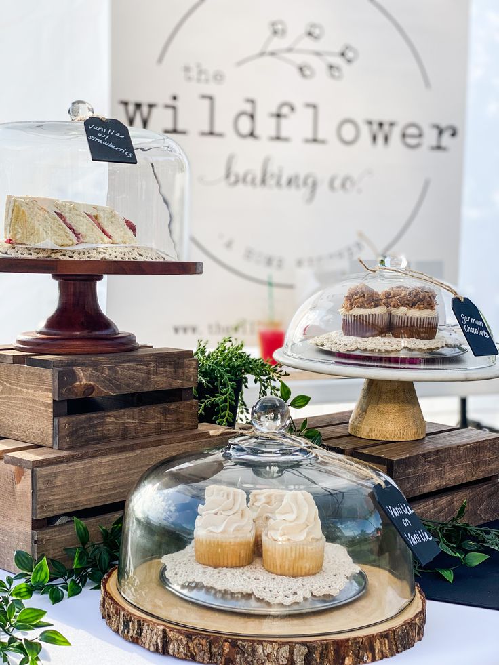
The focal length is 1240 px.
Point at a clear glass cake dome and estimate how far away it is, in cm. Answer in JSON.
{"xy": [262, 539], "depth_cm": 125.5}
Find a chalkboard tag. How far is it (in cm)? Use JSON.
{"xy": [407, 522], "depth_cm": 130.0}
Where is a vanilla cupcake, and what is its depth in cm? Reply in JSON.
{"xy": [294, 537], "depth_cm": 124.7}
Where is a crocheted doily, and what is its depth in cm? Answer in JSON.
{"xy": [263, 578], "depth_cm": 123.4}
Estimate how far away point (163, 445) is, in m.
1.598
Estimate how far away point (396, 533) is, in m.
1.317
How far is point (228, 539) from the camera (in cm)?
125.1
